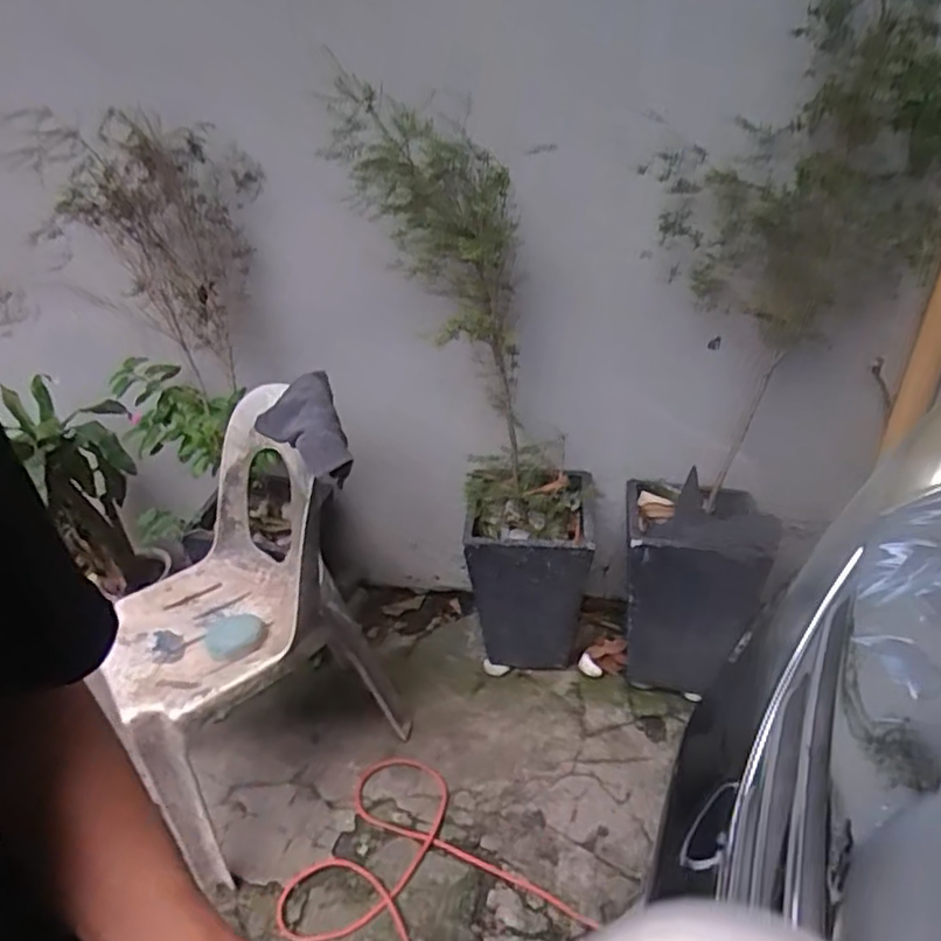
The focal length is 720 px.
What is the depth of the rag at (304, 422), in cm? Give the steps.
Edge pixels: (259, 415), (343, 483)
True size: about 19.9 cm
Size in the image = sqrt((343 - 259)^2 + (483 - 415)^2) = 108 px
Distance = focal length * true size / size in the image = 720 * 19.9 / 108 = 132.7 cm
